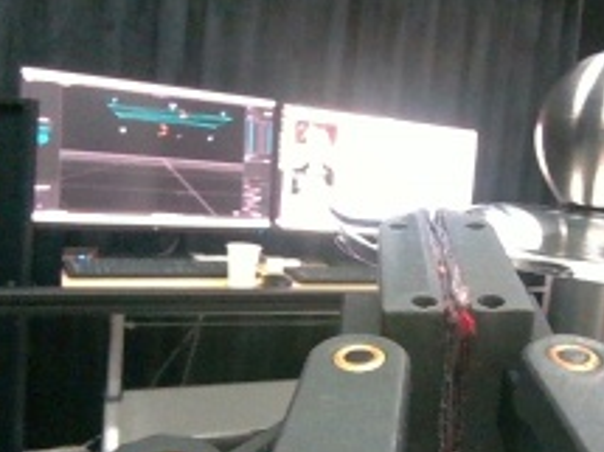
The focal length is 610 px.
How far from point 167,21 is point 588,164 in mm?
1895

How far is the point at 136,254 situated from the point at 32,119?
40.5 cm

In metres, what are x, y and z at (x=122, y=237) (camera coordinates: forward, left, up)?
(1.603, 0.446, -0.030)

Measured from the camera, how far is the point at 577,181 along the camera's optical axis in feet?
0.371

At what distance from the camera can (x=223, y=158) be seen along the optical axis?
1565mm

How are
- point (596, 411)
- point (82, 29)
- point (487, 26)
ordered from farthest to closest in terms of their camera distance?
point (487, 26)
point (82, 29)
point (596, 411)

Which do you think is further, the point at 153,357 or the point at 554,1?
the point at 554,1

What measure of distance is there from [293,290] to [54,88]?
726 millimetres

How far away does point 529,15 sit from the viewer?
7.481 ft

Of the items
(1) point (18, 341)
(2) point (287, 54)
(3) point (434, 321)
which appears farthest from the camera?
(2) point (287, 54)

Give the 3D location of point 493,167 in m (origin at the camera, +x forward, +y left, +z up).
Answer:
(2.315, -0.746, 0.229)

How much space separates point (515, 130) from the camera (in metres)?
2.331

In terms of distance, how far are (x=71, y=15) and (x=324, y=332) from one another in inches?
47.38

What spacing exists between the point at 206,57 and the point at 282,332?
35.03 inches

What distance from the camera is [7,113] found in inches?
55.27

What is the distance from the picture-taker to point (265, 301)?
3.621ft

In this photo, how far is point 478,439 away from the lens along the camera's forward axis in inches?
3.27

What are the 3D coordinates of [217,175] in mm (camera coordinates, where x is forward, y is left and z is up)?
(1565, 204, 125)

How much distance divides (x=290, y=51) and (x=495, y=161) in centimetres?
90.4

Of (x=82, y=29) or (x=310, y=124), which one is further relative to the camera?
(x=82, y=29)

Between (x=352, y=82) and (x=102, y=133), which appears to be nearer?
(x=102, y=133)

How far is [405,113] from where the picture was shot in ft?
7.076

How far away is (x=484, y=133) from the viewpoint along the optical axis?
89.89 inches
